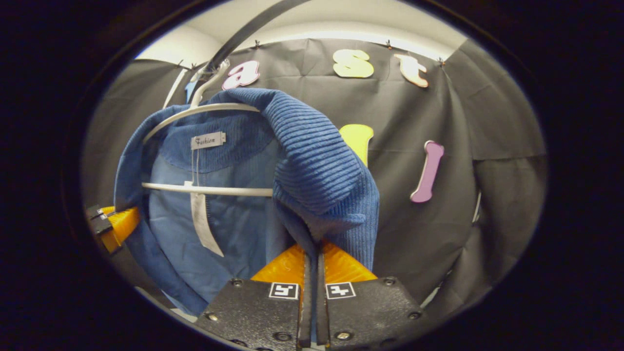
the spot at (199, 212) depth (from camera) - 144 mm
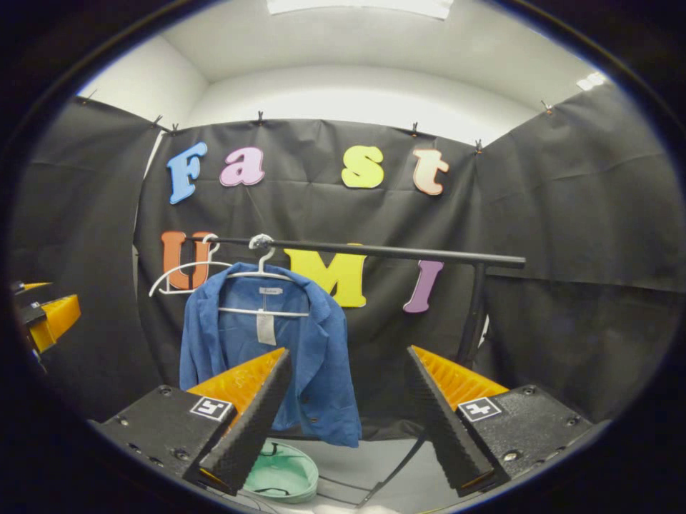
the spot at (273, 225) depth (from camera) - 965 mm
